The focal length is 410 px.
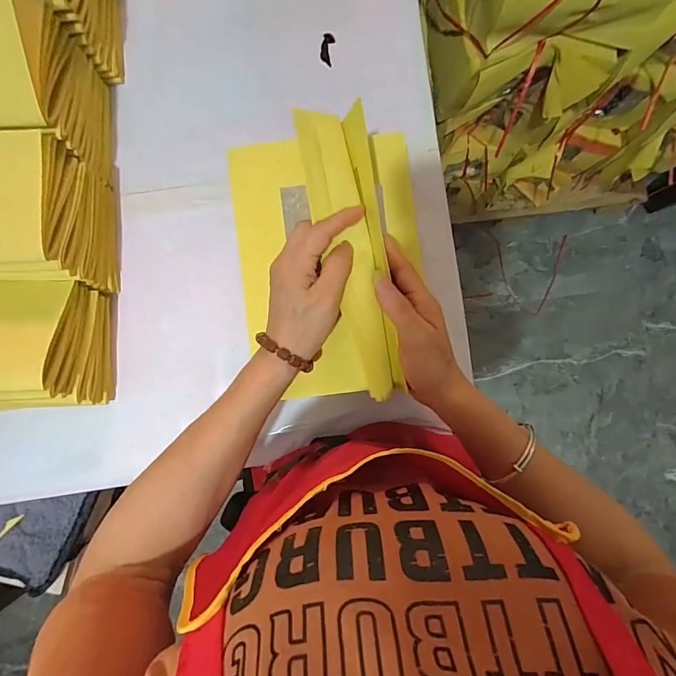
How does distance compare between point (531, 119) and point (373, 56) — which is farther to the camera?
point (531, 119)

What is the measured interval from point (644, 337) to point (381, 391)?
1.437 m

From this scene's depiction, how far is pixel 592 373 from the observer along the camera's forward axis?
137.1 cm

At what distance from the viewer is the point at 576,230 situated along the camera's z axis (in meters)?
1.378

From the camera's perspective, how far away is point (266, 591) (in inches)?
6.98

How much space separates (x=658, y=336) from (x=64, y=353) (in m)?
1.638

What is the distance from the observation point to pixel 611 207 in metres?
1.320

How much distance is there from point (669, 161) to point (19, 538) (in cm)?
155.7

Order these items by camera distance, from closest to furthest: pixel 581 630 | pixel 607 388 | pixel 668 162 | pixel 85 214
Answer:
1. pixel 581 630
2. pixel 85 214
3. pixel 668 162
4. pixel 607 388

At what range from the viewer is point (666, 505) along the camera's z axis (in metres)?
1.383

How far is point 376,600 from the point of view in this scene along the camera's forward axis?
0.167 metres

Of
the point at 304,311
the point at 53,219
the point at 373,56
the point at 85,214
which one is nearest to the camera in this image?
the point at 304,311

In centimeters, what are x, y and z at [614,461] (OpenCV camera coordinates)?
(93.4, 41.8, 137.1)

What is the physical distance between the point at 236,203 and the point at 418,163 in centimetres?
22.0

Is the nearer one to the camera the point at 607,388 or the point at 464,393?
the point at 464,393

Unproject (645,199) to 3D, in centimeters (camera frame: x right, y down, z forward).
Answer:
(97.9, -44.1, 129.2)

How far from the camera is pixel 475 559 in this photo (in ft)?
0.595

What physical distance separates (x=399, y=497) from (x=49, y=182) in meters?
0.396

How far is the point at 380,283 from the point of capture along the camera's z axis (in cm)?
30.2

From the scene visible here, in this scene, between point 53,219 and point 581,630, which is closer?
point 581,630

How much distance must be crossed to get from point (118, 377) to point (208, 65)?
42.2 centimetres

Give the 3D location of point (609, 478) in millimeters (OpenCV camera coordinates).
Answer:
(907, 468, 1357)

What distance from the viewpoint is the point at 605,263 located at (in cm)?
137.0
